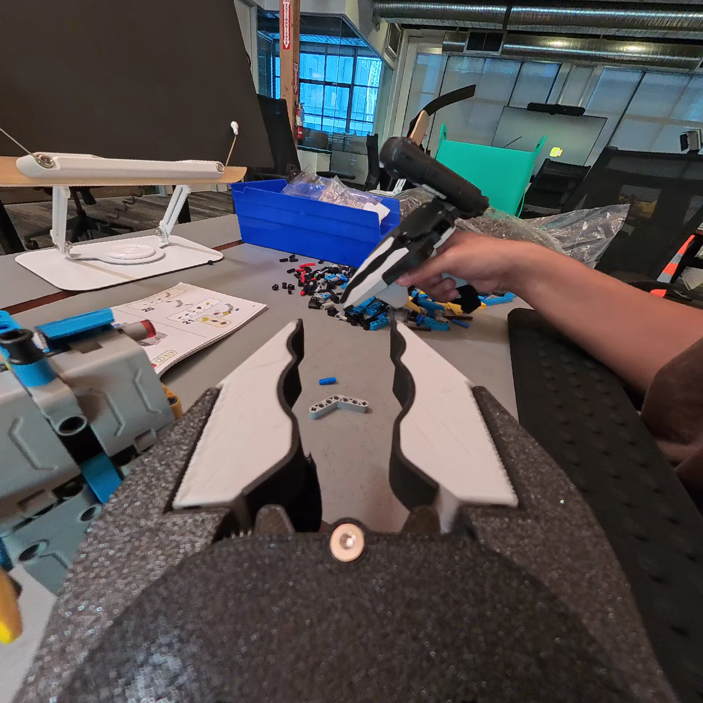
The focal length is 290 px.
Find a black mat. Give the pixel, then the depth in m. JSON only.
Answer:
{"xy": [589, 437], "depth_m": 0.233}

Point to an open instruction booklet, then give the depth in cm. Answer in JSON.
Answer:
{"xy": [190, 320], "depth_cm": 32.4}

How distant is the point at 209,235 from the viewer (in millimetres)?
602

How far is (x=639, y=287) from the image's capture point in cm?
83.9

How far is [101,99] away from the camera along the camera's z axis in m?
0.312

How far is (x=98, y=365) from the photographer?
0.100 metres

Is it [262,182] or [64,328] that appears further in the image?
[262,182]

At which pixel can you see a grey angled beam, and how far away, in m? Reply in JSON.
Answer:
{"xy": [337, 405], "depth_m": 0.251}

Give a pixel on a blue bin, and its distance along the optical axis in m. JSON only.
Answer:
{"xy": [304, 224], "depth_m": 0.530}

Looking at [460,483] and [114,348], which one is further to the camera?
[114,348]

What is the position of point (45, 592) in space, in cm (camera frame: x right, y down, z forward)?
(-13.8, 10.9, 13.3)

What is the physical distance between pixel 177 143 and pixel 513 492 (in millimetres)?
501

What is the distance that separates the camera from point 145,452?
0.119 metres

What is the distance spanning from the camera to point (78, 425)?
9.5 cm

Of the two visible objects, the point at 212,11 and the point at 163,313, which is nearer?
the point at 163,313

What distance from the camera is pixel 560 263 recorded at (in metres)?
0.316

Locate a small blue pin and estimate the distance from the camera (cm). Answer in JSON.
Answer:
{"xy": [327, 380], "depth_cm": 27.1}

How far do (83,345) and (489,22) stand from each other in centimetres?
678.0

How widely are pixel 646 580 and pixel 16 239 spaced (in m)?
2.266

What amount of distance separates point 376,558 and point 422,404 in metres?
0.045

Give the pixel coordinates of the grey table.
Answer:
(449, 353)

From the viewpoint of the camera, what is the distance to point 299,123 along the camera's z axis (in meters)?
3.911

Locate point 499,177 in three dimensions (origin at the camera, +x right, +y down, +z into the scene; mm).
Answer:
(605, -708, 1201)
